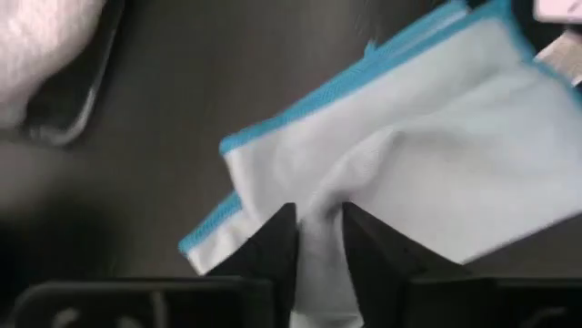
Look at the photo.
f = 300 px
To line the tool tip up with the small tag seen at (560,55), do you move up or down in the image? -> up
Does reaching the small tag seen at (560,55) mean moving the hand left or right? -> right
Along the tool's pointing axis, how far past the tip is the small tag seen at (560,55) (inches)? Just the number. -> 3
